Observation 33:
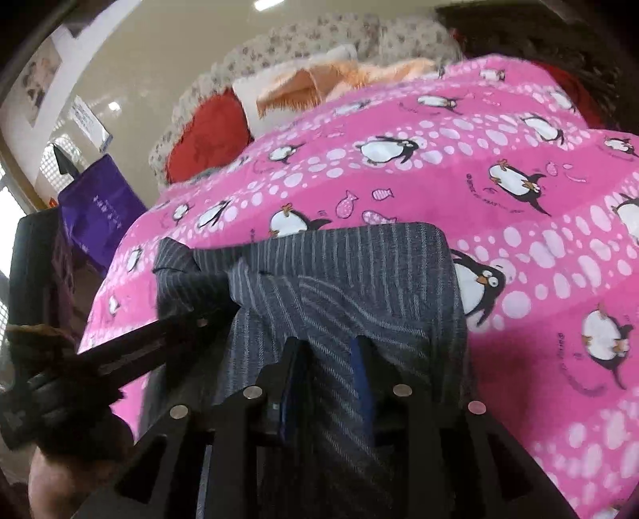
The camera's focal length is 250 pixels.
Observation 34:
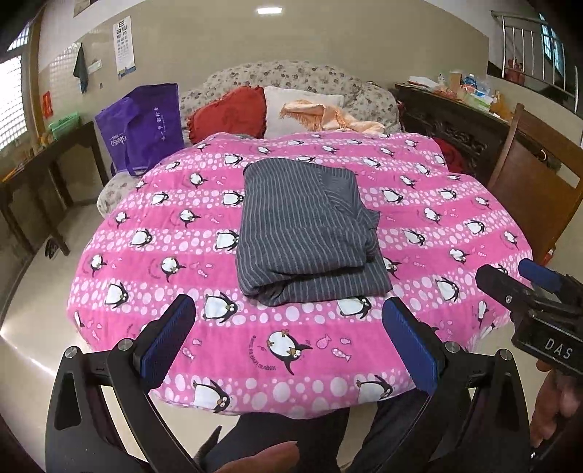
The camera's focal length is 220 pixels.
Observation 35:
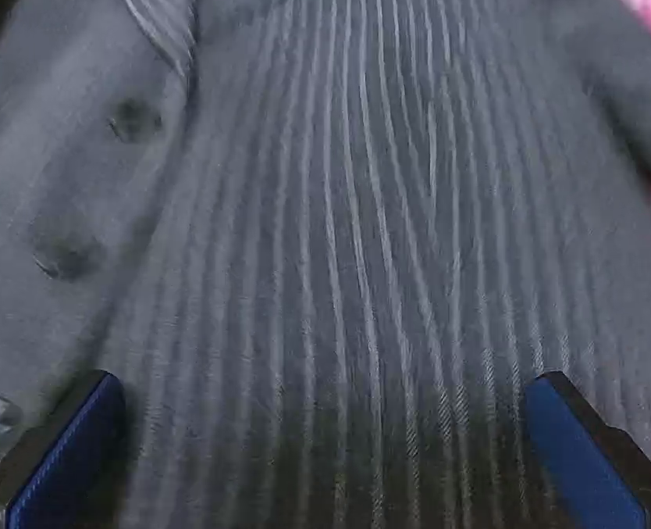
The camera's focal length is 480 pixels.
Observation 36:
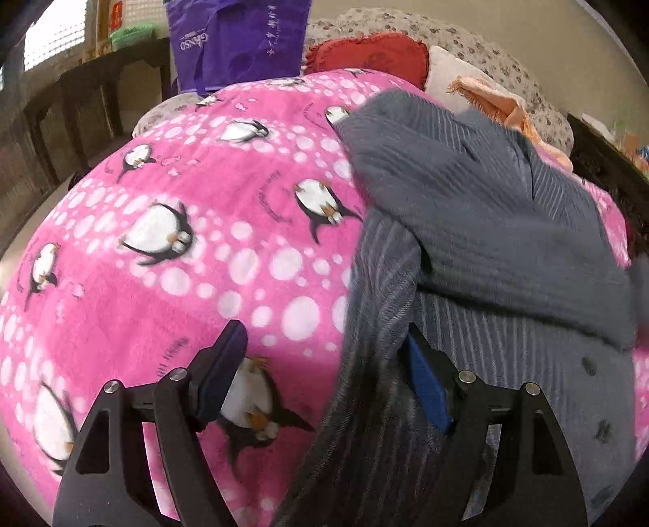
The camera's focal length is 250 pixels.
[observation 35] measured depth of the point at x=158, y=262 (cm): 14.4
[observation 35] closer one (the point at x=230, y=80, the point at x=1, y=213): point at x=1, y=213
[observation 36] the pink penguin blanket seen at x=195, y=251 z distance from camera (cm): 13.3
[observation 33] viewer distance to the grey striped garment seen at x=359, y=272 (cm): 13.6
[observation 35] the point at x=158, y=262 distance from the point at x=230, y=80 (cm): 9.6
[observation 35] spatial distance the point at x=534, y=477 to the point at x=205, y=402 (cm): 8.5
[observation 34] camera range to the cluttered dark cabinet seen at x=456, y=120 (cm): 77.2
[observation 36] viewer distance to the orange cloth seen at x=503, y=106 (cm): 47.5
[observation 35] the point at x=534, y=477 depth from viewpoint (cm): 10.3
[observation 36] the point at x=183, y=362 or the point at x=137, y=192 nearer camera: point at x=183, y=362
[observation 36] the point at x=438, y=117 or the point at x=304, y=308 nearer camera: point at x=304, y=308
